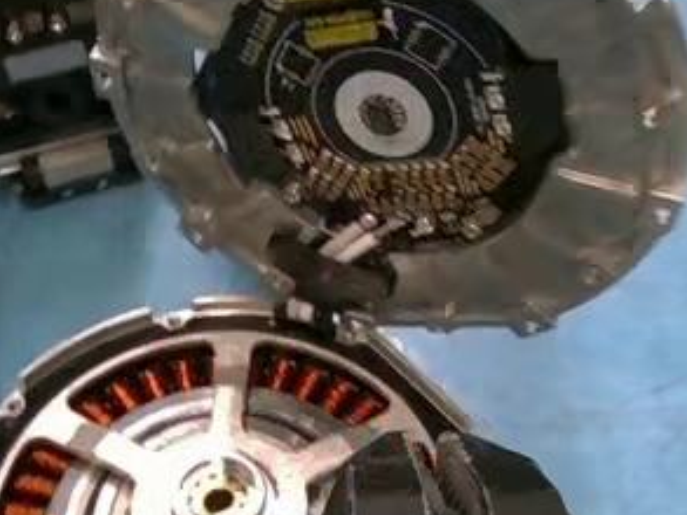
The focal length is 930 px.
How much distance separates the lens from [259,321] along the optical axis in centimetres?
17.2

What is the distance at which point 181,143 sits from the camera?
0.511ft

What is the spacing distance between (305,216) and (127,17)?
4.4 centimetres

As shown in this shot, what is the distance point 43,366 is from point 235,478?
0.132 ft

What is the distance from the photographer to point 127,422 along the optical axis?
0.524 feet

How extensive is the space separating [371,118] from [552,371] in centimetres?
8.8

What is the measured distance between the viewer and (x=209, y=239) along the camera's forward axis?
169 mm

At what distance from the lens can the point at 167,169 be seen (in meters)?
0.160

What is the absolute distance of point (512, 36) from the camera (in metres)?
0.131

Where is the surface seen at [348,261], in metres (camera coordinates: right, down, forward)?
(0.001, 0.001, 0.163)

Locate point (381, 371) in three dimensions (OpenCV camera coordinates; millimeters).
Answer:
(7, 21, 168)

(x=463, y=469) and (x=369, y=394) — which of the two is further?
(x=369, y=394)

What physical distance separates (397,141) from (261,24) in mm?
27

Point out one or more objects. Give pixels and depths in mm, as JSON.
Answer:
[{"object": "lid", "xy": [395, 94], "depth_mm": 143}, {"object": "spoked rotor", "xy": [195, 504], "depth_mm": 148}]

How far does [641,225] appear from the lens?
0.457 ft

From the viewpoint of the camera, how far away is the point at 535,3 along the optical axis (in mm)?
127

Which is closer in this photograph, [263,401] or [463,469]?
[463,469]
